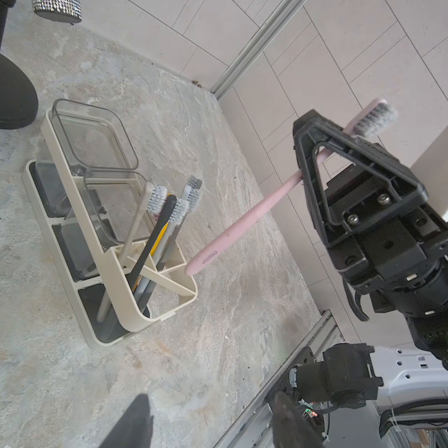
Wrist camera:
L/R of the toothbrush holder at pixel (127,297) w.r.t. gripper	Left.
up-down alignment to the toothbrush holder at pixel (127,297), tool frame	Down: 5 cm.
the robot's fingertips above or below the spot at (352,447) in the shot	Above.
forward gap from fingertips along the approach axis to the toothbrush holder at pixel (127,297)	13 cm.
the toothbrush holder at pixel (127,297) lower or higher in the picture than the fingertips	Higher.
